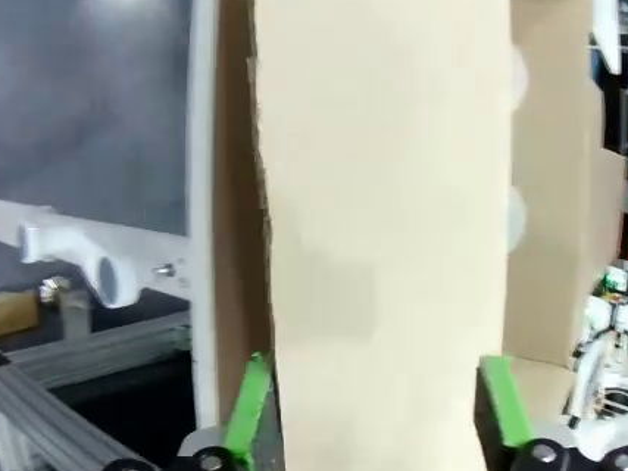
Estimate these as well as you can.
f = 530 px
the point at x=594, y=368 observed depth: 245.8cm
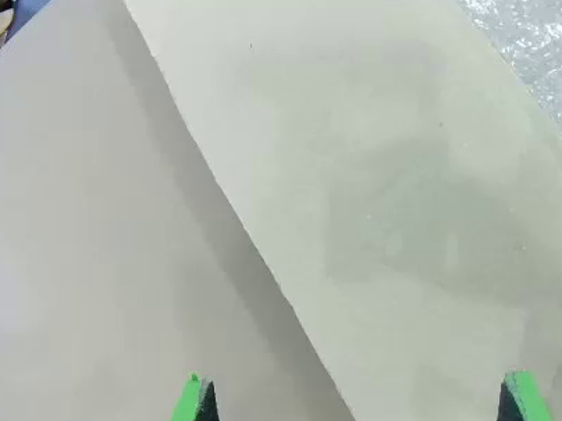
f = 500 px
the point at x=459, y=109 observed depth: 15.0cm
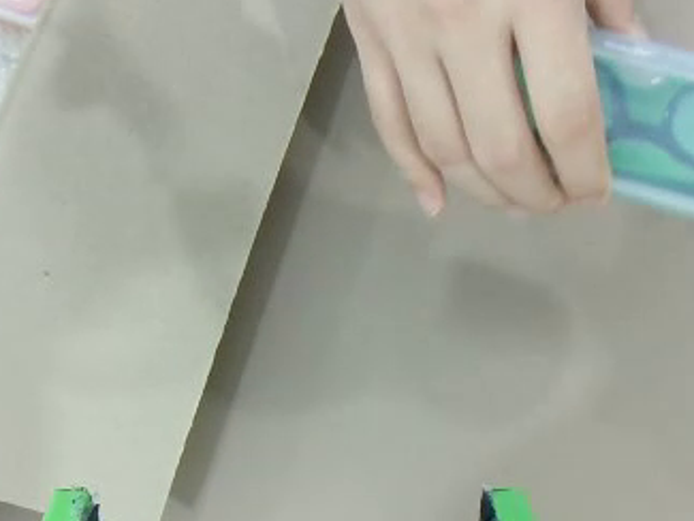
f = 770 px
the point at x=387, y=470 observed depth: 36.6cm
